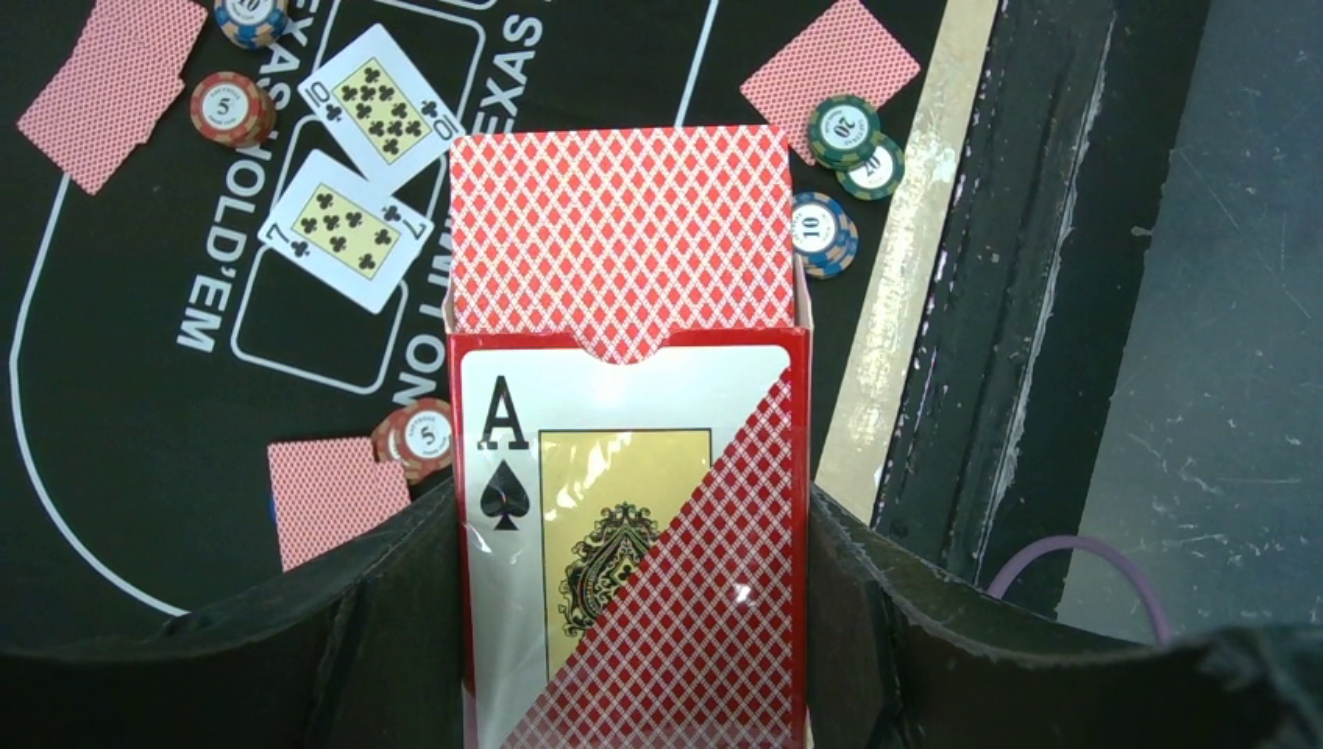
[request] Measure the card located at (378, 108) for me, longest side.
a: 9 cm
b: 5 cm
c: 14 cm
[reply] a
[request] How wide is the card located at (378, 108) from the gripper's point of view?
a: 6 cm
b: 19 cm
c: 11 cm
[reply] a
[request] Looking at this photo, what's the depth of the card located at (378, 108)?
a: 319 cm
b: 159 cm
c: 39 cm
d: 79 cm
[reply] c
